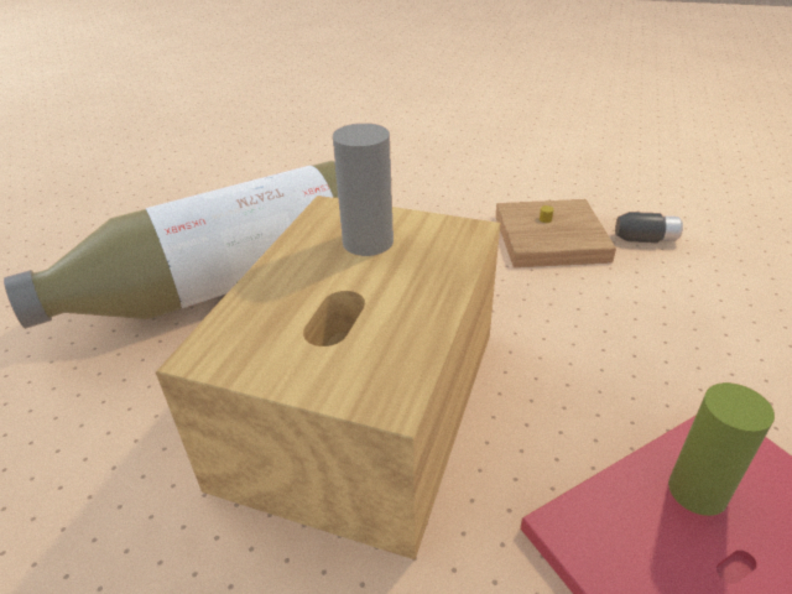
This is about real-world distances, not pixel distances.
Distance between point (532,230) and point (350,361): 22.7 centimeters
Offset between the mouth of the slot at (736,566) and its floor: 0.4 centimeters
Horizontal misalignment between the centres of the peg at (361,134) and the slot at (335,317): 5.6 centimeters
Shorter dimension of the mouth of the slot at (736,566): 0.8 centimeters
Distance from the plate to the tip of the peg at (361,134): 5.3 centimeters
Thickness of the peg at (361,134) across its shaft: 2.4 centimeters
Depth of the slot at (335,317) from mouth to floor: 2.3 centimeters
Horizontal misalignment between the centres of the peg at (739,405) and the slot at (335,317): 15.4 centimeters
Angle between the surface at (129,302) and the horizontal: 83°
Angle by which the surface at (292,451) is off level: 90°
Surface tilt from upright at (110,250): 50°
